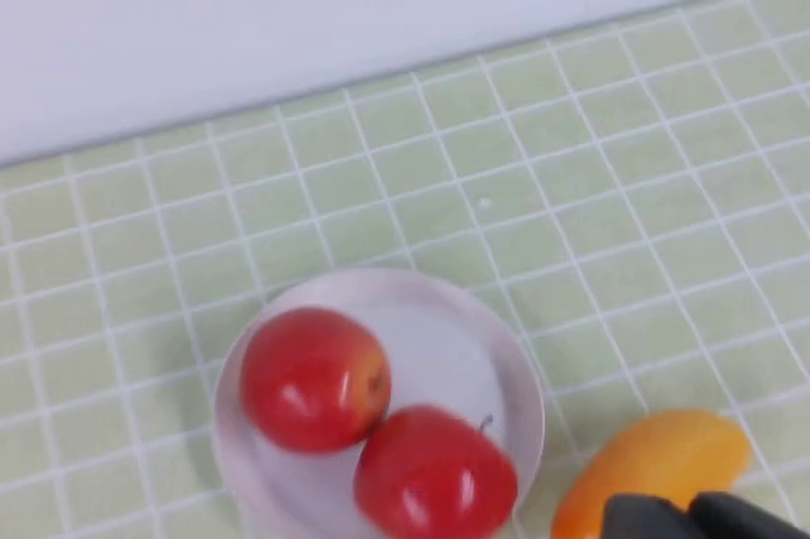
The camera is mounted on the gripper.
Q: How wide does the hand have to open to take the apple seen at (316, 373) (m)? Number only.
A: 0.081
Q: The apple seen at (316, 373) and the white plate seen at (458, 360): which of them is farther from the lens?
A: white plate
